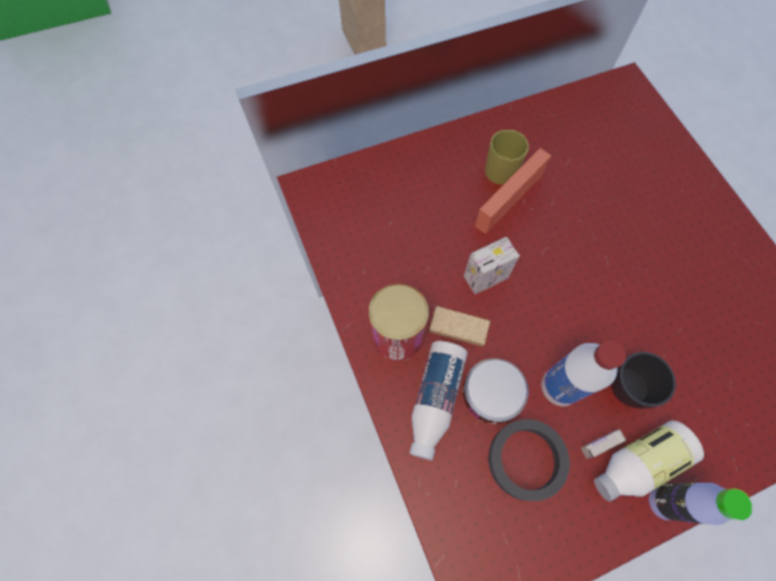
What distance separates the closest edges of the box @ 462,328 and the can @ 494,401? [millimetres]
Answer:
26
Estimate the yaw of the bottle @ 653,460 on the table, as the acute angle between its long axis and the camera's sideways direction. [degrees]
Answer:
26
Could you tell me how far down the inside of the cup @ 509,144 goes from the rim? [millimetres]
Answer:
58
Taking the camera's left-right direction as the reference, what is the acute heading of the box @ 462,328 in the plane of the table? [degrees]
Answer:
17
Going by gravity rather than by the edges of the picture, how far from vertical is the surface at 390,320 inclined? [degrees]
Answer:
90
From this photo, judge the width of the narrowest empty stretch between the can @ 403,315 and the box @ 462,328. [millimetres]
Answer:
8
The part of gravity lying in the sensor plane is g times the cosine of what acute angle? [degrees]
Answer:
66
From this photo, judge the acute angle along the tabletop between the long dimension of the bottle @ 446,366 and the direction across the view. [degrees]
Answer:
73
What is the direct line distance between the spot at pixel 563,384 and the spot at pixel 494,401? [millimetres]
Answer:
91
